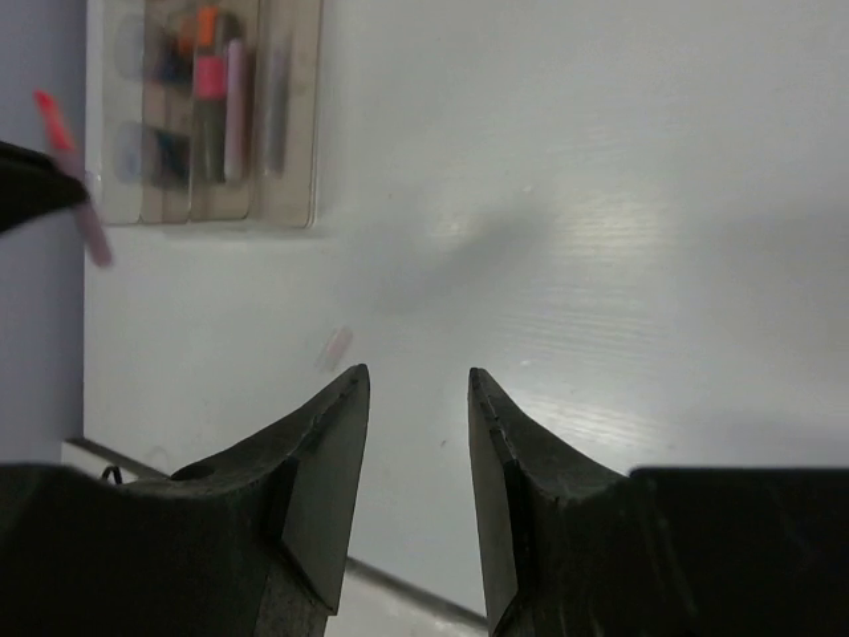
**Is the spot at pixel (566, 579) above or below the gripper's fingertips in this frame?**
below

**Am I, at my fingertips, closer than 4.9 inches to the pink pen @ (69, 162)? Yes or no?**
no

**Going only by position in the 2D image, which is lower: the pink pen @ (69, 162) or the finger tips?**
the finger tips

